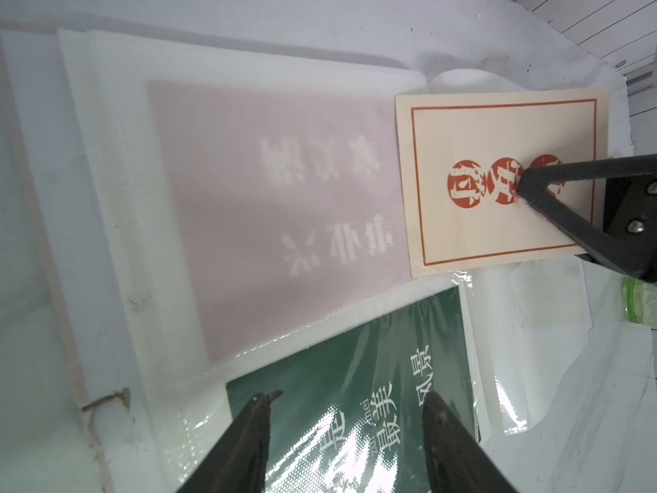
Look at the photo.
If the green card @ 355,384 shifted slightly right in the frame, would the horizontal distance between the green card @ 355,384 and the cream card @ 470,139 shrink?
Yes
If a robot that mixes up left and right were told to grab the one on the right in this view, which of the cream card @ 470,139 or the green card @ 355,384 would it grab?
The green card
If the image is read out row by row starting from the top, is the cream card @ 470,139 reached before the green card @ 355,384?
Yes
